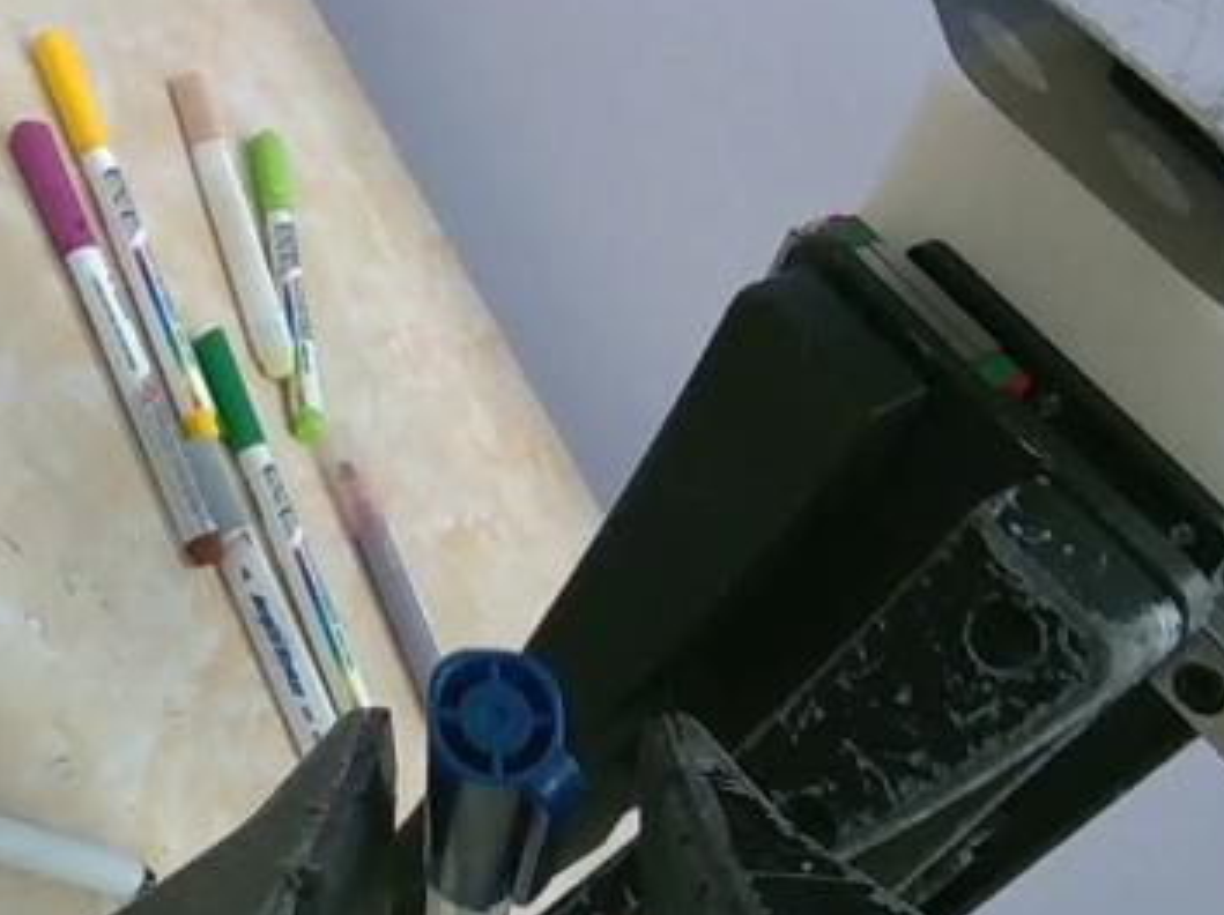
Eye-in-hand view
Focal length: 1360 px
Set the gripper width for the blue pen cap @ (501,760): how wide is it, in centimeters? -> about 1.4cm
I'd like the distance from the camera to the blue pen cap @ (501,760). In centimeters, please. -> about 12.3cm
